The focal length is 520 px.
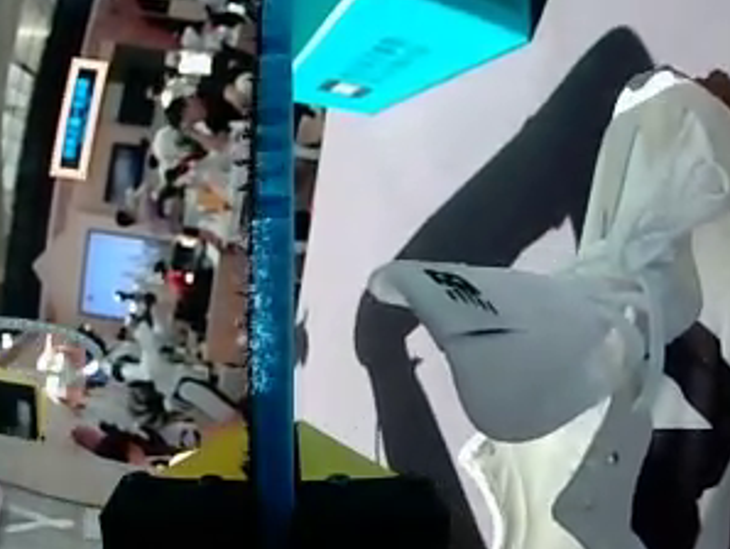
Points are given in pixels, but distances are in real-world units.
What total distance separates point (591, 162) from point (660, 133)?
0.116 metres

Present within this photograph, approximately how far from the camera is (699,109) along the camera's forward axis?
0.576ft

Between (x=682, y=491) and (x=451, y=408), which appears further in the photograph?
(x=451, y=408)

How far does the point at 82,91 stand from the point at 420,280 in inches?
265.49

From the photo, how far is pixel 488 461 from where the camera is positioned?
19.5cm

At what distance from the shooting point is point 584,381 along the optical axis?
0.145 m

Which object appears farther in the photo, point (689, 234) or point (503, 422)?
point (689, 234)

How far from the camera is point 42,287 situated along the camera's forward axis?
5778 millimetres

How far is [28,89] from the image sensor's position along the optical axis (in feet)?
16.880

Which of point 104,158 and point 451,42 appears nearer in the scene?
point 451,42

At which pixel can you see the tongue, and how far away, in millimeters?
(476, 307), 138 millimeters

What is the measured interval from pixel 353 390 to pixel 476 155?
0.333 m

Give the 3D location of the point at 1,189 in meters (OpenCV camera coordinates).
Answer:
(-4.655, -1.042, 5.402)

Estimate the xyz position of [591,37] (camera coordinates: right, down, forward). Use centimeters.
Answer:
(15.9, -15.2, 29.8)

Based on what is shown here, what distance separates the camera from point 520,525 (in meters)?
0.207

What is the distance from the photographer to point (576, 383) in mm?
143

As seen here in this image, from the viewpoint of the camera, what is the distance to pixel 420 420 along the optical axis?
1.547 feet

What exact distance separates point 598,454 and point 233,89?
293.3 centimetres
